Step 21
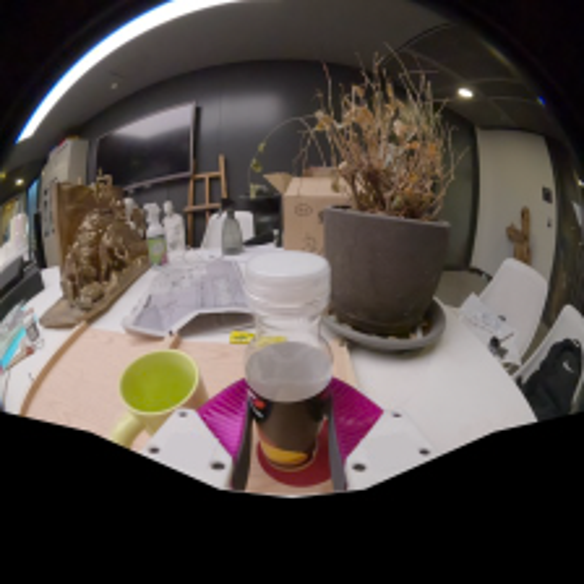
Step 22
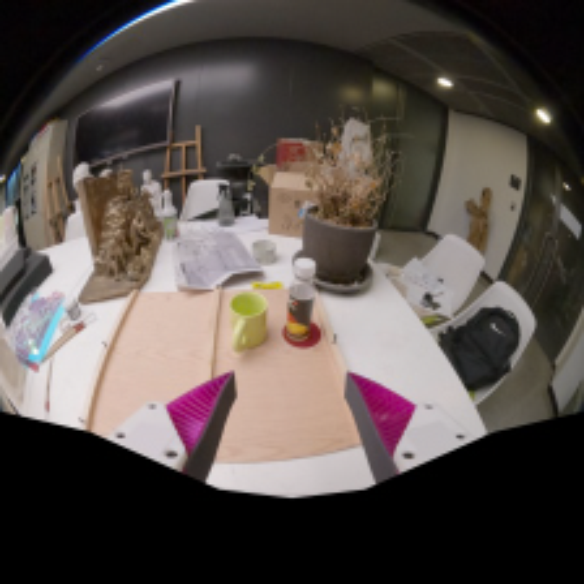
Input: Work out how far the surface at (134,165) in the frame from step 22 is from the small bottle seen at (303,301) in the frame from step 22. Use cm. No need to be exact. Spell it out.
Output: Two hundred seventy-one centimetres
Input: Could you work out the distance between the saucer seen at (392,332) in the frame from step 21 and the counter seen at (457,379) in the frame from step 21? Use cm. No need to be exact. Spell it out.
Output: Fourteen centimetres
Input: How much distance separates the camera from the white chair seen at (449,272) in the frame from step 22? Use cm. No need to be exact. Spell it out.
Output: One hundred twenty centimetres
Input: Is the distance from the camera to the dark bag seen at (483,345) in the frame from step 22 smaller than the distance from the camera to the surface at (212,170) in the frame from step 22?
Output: Yep
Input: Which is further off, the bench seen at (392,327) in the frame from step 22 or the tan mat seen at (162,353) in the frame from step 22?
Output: The bench
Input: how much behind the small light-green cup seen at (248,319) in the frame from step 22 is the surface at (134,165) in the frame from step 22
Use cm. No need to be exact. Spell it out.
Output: One hundred thirty-seven centimetres
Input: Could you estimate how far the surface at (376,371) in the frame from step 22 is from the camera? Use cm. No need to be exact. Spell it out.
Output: Forty-six centimetres
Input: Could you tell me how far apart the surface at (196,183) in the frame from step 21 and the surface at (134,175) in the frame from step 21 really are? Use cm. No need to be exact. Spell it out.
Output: Eighty-two centimetres
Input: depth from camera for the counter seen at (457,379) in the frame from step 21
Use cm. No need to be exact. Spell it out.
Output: Twenty-six centimetres
